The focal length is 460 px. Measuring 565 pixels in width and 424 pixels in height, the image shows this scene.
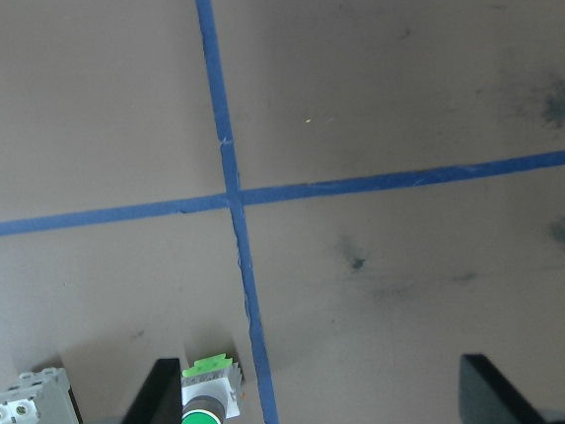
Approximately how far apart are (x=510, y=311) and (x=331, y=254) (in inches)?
5.31

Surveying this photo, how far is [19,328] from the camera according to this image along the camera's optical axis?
1.095ft

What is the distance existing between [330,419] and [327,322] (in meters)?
0.078

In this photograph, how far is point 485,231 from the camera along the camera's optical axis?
316 millimetres

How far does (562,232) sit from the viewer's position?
315mm

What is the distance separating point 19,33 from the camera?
0.293 m

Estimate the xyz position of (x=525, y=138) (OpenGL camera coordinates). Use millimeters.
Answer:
(163, 49, -303)

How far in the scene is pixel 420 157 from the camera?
1.007 feet

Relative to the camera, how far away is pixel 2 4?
0.951 ft

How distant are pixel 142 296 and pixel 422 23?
0.266 meters

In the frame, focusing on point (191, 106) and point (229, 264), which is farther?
point (229, 264)

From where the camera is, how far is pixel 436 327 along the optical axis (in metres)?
0.331

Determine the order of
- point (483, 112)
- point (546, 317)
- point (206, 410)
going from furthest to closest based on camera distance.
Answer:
point (546, 317)
point (483, 112)
point (206, 410)

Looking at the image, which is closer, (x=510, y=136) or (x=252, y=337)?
(x=510, y=136)

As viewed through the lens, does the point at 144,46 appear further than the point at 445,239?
No

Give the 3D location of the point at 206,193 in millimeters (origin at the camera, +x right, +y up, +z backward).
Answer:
(-52, 13, -313)

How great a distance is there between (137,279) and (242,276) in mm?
74

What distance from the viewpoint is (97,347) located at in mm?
336

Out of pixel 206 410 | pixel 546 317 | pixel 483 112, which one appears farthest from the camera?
pixel 546 317

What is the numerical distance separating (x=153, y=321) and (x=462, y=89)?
26.8cm

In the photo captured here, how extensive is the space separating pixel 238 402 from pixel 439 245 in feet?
0.576

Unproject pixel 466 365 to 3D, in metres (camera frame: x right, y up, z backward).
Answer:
(0.056, -0.047, -0.140)

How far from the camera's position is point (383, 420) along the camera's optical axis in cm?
34.6
